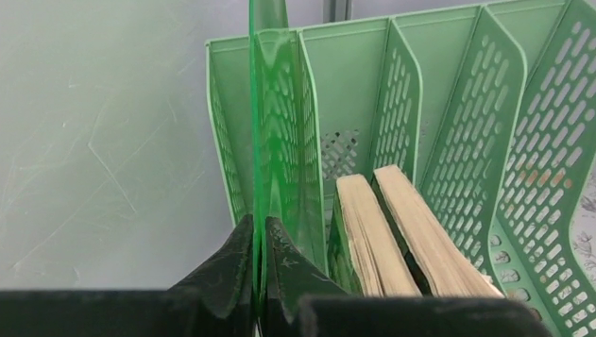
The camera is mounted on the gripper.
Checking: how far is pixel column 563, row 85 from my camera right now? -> 39.4 centimeters
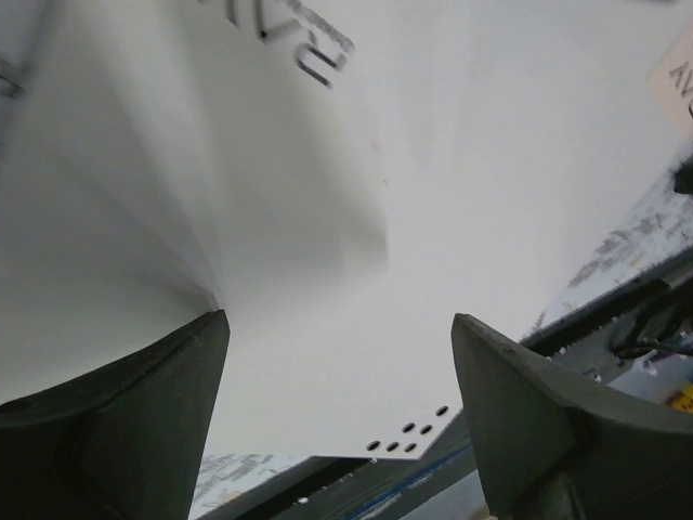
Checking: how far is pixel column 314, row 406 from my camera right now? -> 20.3 centimeters
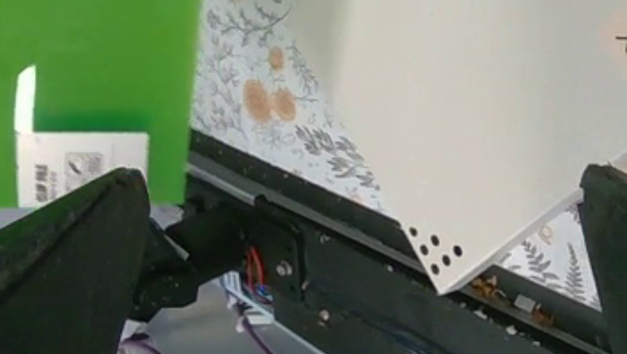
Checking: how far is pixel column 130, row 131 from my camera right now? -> 44.1 centimeters
